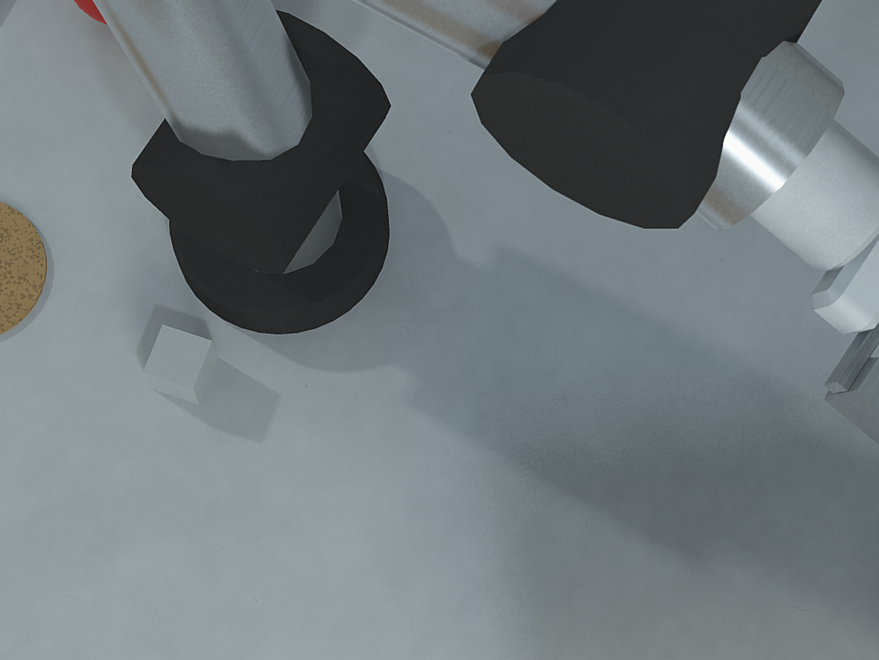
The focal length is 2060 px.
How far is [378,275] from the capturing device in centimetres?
125.6

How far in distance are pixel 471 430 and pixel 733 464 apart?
0.16 metres

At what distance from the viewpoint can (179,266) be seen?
1265 millimetres

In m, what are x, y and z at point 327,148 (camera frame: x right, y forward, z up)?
(-0.060, 1.106, 0.097)

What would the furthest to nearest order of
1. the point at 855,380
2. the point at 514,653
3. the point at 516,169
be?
1. the point at 516,169
2. the point at 514,653
3. the point at 855,380

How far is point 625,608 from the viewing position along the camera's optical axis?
1193 mm

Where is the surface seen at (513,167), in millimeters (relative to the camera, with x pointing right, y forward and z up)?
(46, 1284, 101)

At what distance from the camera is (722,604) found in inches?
46.96

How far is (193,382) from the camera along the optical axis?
1207 mm

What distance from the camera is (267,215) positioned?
1087mm

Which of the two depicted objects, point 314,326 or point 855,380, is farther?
point 314,326

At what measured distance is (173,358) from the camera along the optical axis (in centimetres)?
121.2

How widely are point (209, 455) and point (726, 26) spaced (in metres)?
0.54

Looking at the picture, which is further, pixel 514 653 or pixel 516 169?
pixel 516 169

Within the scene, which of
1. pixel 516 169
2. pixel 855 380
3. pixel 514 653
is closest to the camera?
pixel 855 380

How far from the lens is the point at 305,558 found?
1.20m

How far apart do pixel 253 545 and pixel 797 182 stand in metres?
0.50

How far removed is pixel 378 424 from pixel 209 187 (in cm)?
21.9

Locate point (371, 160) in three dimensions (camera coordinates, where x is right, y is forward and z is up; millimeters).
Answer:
(-42, 1286, 106)

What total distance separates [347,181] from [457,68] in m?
0.12

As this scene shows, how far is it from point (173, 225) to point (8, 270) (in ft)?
0.36

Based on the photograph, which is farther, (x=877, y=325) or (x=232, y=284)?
(x=232, y=284)

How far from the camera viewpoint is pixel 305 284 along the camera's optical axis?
122.3cm
